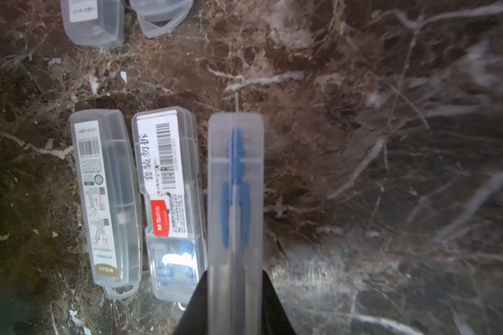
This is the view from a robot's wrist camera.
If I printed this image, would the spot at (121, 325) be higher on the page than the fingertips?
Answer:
no
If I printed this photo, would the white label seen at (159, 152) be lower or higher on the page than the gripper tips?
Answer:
higher
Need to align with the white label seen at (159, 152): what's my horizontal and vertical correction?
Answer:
4.9 centimetres to the left / 4.3 centimetres up
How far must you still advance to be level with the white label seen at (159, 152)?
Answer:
5.3 centimetres
